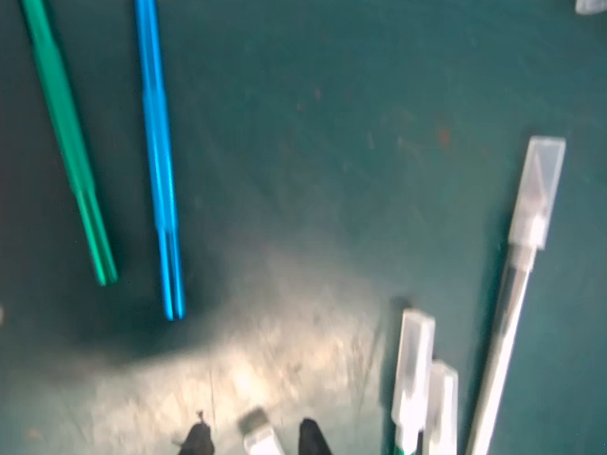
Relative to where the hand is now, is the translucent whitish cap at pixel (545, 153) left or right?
Right

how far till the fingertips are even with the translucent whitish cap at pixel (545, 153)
3.1 inches

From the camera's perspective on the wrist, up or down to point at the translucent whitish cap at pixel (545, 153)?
Up

